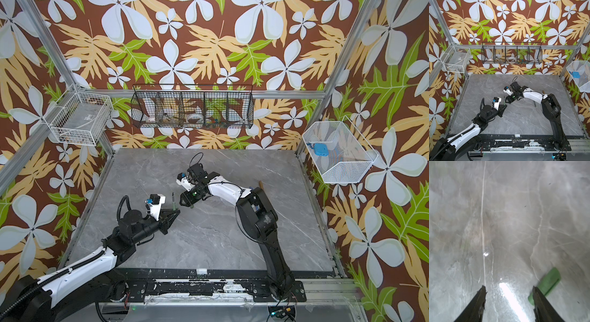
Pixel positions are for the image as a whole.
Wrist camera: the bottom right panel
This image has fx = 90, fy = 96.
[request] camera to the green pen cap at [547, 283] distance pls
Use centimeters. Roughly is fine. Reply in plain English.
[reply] It's about 13 centimeters away.
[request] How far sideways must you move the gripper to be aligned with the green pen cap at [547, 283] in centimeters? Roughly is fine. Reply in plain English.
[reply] Best guess: 6 centimeters right.
